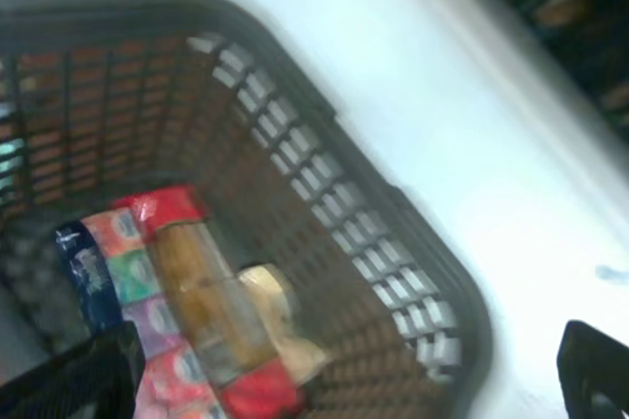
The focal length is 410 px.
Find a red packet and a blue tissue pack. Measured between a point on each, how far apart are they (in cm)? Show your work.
Red packet: pixel (262, 395), depth: about 41.7 cm
Blue tissue pack: pixel (82, 257), depth: about 38.7 cm
Gap in the image plane: about 22.3 cm
Depth gap = 41.7 - 38.7 = 3.0 cm
Distance = sqrt(gap in the image plane^2 + depth gap^2) = sqrt(22.3^2 + 3.0^2) = 22.5 cm
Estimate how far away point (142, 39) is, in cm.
35.5
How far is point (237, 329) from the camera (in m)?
0.440
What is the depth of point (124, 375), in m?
0.087
